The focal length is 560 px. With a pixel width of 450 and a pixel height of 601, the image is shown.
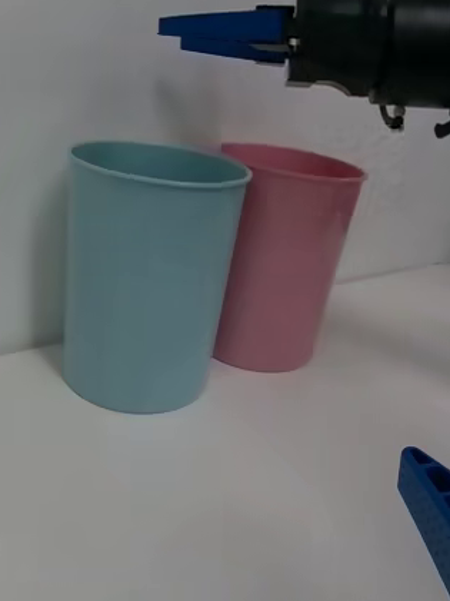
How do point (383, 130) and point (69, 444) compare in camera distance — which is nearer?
point (69, 444)

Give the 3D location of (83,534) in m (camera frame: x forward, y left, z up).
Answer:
(0.355, 0.092, -0.151)

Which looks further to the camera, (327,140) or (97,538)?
(327,140)

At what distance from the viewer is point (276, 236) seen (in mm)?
534

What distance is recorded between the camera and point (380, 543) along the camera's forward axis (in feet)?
1.28

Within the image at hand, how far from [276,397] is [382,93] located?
0.30 m

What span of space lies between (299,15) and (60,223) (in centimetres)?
30.3

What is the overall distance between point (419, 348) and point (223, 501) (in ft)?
1.31

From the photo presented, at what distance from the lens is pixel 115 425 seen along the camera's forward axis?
47.0 centimetres

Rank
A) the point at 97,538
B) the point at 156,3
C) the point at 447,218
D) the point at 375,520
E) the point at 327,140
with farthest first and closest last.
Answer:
the point at 447,218 > the point at 327,140 > the point at 156,3 > the point at 375,520 > the point at 97,538

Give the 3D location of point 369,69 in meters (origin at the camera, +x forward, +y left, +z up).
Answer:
(0.360, -0.091, 0.146)

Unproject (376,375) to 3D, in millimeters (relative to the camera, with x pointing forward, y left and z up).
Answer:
(624, -166, -83)

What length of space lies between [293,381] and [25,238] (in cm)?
30.5

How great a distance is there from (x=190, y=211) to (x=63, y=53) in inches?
8.05

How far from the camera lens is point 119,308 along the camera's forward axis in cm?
45.3

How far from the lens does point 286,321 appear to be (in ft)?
1.88

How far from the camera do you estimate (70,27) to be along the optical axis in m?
0.49

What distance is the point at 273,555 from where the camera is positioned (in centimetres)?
36.4

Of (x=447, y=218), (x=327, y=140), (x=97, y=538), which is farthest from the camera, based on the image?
(x=447, y=218)

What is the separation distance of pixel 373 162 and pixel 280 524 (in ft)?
1.95

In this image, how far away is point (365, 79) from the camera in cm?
36.5

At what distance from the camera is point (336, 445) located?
0.49 metres

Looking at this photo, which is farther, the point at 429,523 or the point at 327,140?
the point at 327,140
